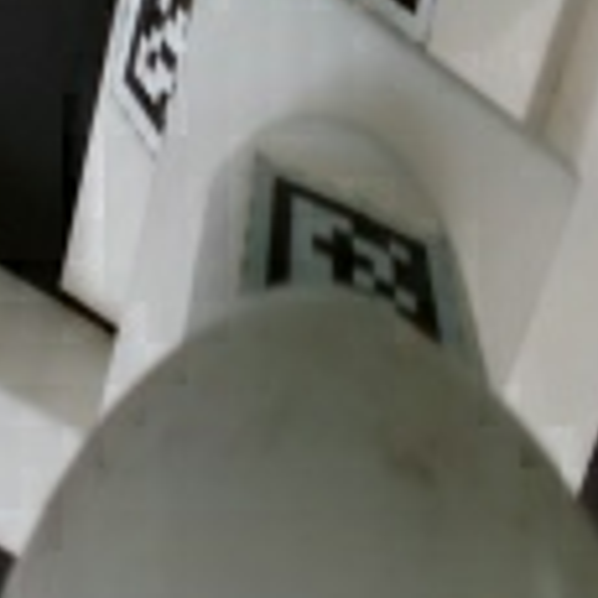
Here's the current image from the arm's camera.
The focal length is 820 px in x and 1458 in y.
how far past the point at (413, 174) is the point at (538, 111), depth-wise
5.6 centimetres
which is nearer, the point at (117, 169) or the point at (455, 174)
the point at (455, 174)
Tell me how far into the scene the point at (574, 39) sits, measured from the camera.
16.8 centimetres
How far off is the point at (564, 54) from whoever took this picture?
17.1 centimetres
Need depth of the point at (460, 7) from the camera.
16.6 centimetres
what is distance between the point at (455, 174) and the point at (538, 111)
6.0 centimetres
